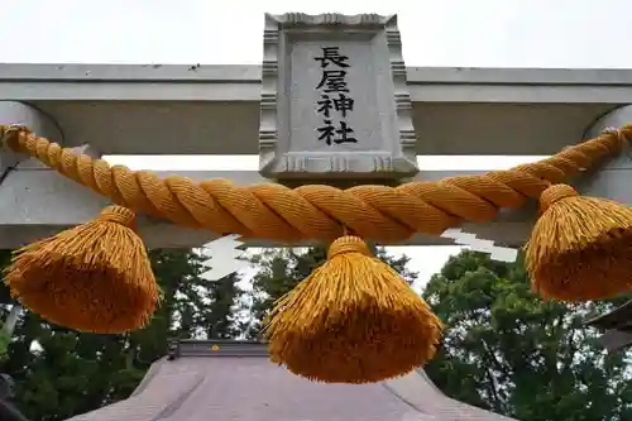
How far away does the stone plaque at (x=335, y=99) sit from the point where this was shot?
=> 4.59 m.
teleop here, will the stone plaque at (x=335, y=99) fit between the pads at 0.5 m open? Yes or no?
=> No.
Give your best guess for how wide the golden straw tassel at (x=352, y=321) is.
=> 0.66 m.
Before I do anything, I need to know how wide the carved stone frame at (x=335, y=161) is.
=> 0.74 m.
